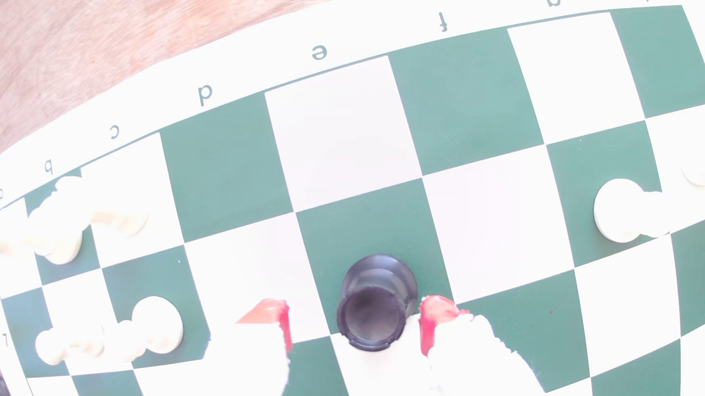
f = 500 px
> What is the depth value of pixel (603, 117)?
approx. 133 mm
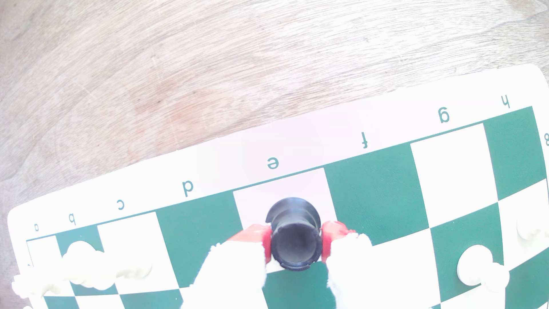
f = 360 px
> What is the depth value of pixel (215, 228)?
approx. 143 mm
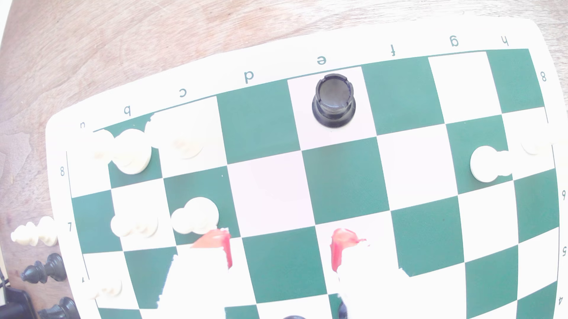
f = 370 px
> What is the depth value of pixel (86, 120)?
approx. 189 mm
